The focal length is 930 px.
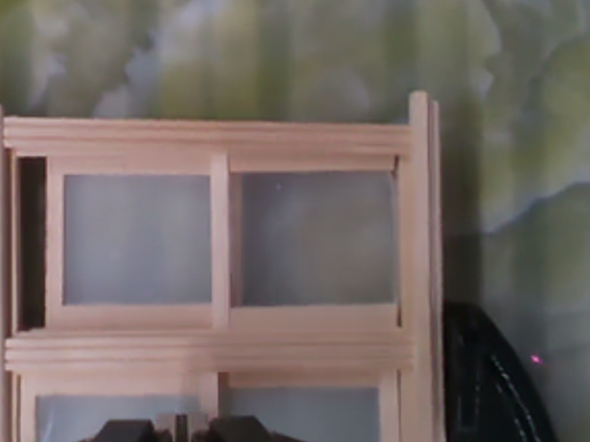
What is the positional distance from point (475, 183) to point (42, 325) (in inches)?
5.33

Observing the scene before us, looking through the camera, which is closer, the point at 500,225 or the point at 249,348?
the point at 249,348

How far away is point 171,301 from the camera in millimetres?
269

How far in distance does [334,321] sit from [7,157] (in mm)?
103

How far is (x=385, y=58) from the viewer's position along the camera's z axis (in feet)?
0.921

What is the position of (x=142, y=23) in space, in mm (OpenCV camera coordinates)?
(-45, -58, 269)

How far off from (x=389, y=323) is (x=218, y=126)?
0.240 ft

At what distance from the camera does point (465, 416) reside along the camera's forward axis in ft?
0.864

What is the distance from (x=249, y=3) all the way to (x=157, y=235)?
0.074 metres

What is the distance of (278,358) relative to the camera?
261mm

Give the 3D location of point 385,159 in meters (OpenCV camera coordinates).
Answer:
(0.025, -0.017, 0.264)

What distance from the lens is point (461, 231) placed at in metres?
0.287

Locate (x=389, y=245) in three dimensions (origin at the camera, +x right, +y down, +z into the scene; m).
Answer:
(0.028, 0.007, 0.281)

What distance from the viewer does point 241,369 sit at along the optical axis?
0.858ft

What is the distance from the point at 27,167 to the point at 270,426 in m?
0.102

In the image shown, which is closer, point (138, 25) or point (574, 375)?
point (138, 25)

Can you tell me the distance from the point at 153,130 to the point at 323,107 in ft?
0.178

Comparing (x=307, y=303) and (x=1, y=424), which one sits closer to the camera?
(x=1, y=424)

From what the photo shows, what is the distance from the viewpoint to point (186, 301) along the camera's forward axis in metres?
0.270

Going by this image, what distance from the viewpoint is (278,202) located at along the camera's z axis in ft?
0.902

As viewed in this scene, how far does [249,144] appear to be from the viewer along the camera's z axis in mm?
259
